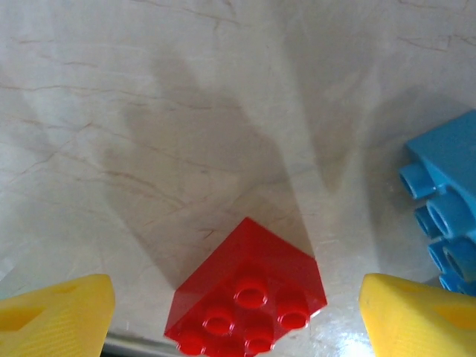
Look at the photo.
If this photo were flipped top to bottom, which half would the blue brick at (x=446, y=209) appear in, right or left?

right

Once the picture is given a quarter turn to the right, is the blue brick at (x=446, y=209) positioned higher or lower than the square red brick at (x=249, y=298)?

lower

Cropping in from just one edge, from which edge, top or bottom, would the square red brick at (x=249, y=298) survive longer than the blue brick at (x=446, y=209)?

top

